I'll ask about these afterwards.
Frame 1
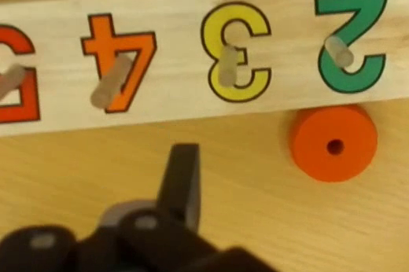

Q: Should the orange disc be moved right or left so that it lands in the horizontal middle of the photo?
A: left
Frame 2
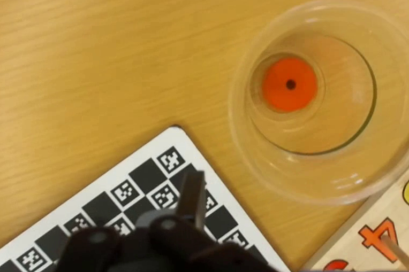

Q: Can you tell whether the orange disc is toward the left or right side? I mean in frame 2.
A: right
